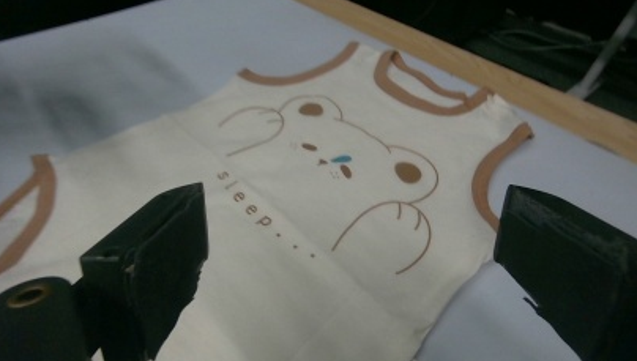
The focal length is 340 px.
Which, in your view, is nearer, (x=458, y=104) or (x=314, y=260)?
(x=314, y=260)

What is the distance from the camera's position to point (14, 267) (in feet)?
0.69

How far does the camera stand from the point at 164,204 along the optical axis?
0.08 m

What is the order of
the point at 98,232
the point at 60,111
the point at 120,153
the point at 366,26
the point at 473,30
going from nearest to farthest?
the point at 98,232 < the point at 120,153 < the point at 60,111 < the point at 366,26 < the point at 473,30

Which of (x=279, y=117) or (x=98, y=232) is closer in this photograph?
(x=98, y=232)

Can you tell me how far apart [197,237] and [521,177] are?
26.6cm

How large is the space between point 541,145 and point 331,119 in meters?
0.18

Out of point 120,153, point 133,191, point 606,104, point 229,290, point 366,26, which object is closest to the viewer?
point 229,290

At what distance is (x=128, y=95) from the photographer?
33.6 cm

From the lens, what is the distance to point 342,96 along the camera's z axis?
0.34m

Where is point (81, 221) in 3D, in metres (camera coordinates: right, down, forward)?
(-0.165, 0.028, 0.235)

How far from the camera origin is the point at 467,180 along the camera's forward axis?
0.27m

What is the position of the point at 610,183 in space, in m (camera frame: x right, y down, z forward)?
(0.229, 0.002, 0.268)

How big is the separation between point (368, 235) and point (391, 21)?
391 millimetres

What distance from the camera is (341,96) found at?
338 millimetres

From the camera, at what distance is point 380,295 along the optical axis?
20.4cm

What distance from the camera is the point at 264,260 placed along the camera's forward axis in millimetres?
217

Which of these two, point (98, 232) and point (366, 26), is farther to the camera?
point (366, 26)

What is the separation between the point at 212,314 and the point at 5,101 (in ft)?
1.03

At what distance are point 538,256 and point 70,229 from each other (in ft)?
0.88

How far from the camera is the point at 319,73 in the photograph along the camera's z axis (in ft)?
1.20

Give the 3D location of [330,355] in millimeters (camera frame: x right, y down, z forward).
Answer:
(6, 93, 181)

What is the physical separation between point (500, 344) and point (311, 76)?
0.939 ft
